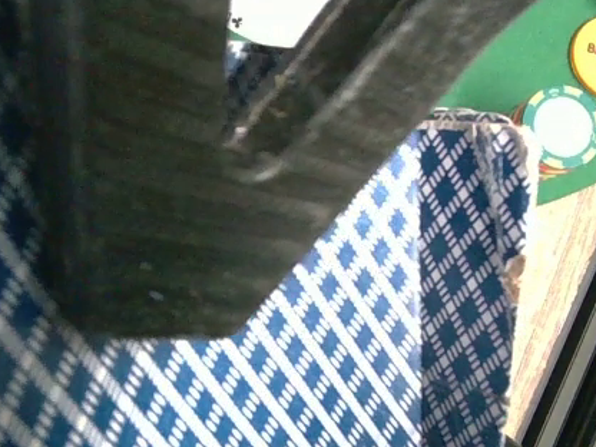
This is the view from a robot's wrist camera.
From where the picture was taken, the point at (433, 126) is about 62 mm away.
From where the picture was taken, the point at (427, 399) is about 66 mm away.
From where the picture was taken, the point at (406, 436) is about 67 mm away.
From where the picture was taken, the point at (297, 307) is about 59 mm away.
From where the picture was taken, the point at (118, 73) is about 34 mm away.
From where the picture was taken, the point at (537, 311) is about 305 mm away.
